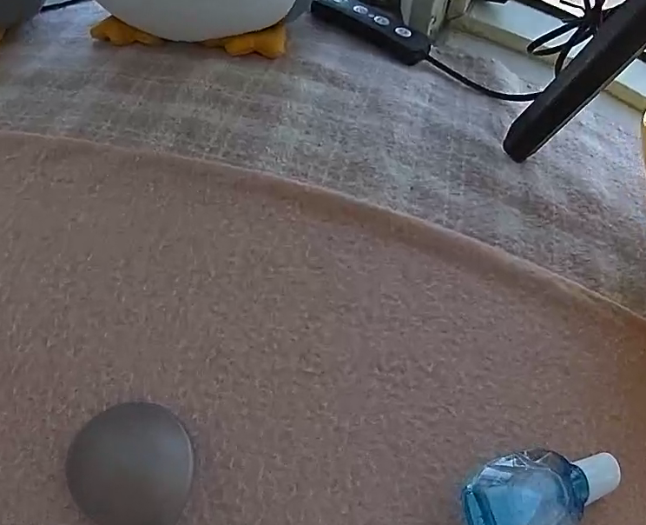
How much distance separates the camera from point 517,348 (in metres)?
0.174

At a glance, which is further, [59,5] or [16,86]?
[59,5]

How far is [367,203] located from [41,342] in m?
0.123

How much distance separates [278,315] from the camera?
16.8 centimetres

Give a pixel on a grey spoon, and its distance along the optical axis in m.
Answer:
[131,469], 0.132 m

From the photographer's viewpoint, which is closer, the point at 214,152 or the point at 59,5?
the point at 214,152

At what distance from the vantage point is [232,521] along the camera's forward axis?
0.128m

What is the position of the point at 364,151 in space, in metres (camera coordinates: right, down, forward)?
(0.018, -0.046, 0.220)

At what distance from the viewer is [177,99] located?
0.232 meters

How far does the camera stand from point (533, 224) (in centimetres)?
21.4

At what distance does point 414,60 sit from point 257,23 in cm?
8.2

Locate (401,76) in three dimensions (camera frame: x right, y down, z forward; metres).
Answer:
(0.044, -0.096, 0.263)

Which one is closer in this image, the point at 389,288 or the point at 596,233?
the point at 389,288

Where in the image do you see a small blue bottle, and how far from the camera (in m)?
(521, 513), 0.126 m

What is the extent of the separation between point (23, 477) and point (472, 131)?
22.9 centimetres

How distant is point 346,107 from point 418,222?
74mm

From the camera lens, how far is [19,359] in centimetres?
14.7

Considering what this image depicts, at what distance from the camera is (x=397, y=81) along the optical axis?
26.0 cm

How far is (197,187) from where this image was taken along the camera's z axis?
0.644 feet
